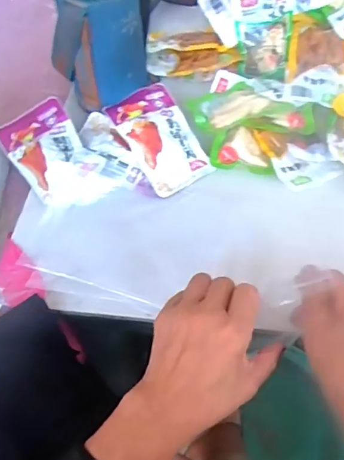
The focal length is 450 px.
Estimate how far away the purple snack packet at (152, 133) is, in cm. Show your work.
Opposite edges: (131, 94), (189, 185)
Physical span ≈ 12.7 cm
Span in the image = √((189 - 131)² + (185 - 94)²) = 108 px
Distance = focal length × physical span / span in the image = 450 × 12.7 / 108 = 52.9 cm
